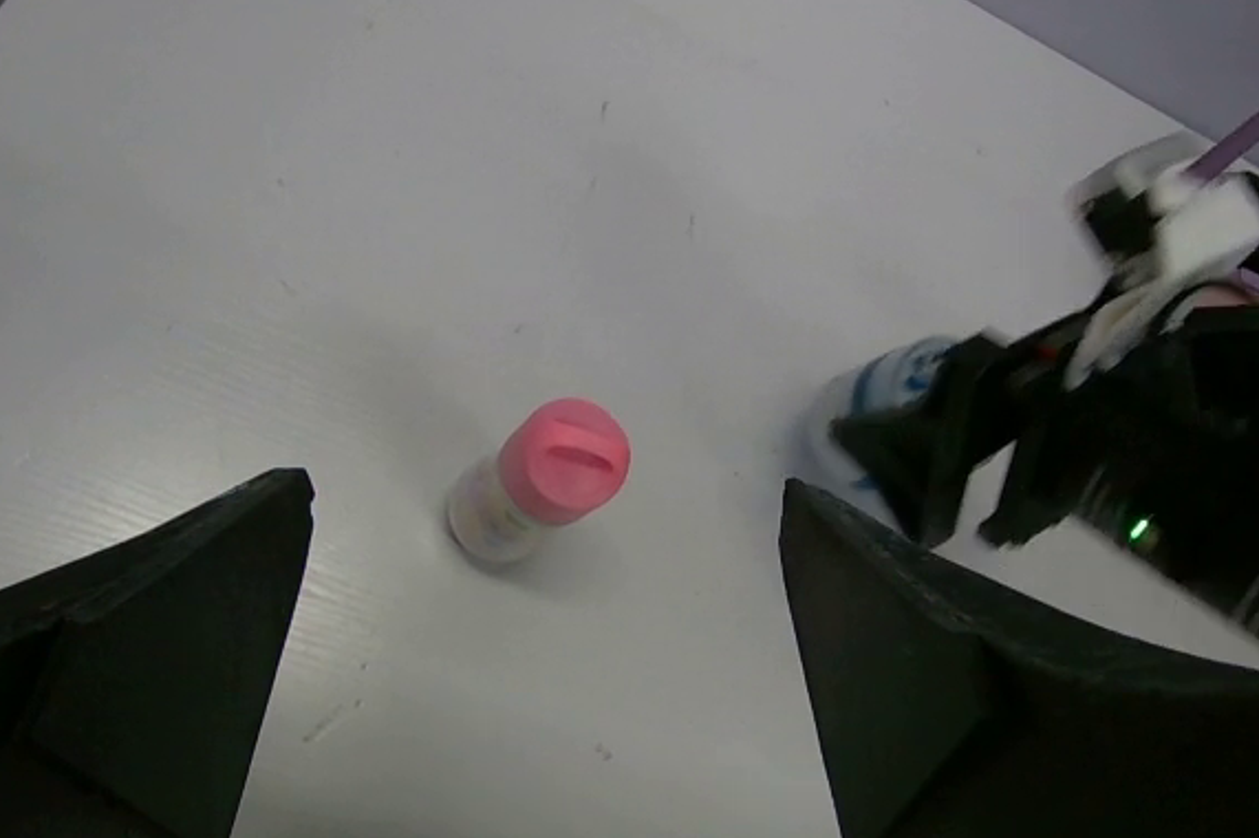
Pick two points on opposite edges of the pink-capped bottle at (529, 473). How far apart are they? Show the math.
Real size ≈ 3.6 cm
Opposite edges: (504, 444), (571, 521)
Size in the image = √((571 − 504)² + (521 − 444)²) = 102 px
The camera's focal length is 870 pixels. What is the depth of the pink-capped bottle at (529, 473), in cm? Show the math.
Distance = focal length × real size / size in the image = 870 × 3.6 / 102 = 30.7 cm
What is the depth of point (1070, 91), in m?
0.691
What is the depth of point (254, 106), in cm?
44.0
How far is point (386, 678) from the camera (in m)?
0.376
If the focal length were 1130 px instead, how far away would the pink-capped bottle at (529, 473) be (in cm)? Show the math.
Distance = focal length × real size / size in the image = 1130 × 3.6 / 102 = 39.9 cm
